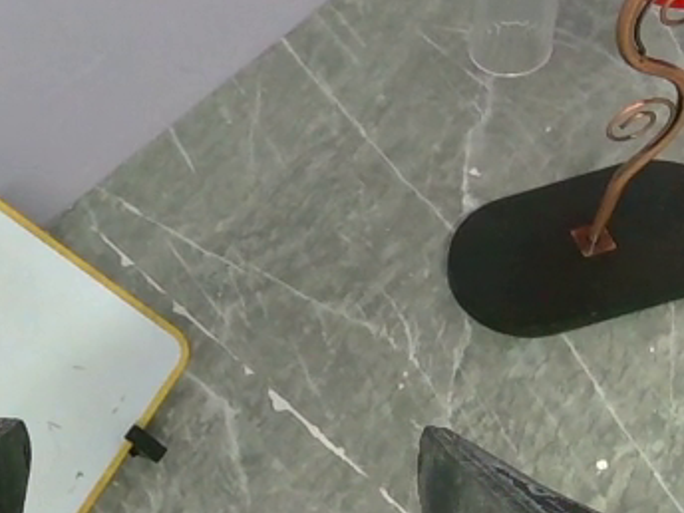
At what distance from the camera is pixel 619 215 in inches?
24.97

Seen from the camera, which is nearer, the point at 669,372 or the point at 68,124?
the point at 669,372

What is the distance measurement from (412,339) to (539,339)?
3.63 inches

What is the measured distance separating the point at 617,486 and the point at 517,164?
28.2cm

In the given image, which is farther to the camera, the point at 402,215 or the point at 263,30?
the point at 263,30

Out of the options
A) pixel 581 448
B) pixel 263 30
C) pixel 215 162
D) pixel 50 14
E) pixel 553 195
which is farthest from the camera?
pixel 263 30

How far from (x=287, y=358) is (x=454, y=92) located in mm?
302

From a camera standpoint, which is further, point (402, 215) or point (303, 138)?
point (303, 138)

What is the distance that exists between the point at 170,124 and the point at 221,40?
3.56 inches

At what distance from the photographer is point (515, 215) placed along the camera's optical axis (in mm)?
641

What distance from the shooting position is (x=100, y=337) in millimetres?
555

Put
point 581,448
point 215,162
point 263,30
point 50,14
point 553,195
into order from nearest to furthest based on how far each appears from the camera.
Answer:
point 581,448, point 50,14, point 553,195, point 215,162, point 263,30

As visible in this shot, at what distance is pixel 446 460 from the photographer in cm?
13.2

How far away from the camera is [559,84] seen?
740 mm

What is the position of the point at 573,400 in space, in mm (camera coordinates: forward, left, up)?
(570, -162, -103)

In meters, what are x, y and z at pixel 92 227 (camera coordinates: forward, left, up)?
(0.687, 0.225, 0.027)

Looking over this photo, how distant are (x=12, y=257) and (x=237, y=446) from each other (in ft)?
0.71

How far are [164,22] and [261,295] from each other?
251mm

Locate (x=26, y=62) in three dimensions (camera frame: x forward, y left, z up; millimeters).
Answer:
(592, 243, 151)

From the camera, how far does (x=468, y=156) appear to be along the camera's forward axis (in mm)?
702

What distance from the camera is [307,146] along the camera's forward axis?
722 millimetres

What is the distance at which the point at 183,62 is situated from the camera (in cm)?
72.1

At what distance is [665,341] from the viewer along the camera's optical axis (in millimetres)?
593
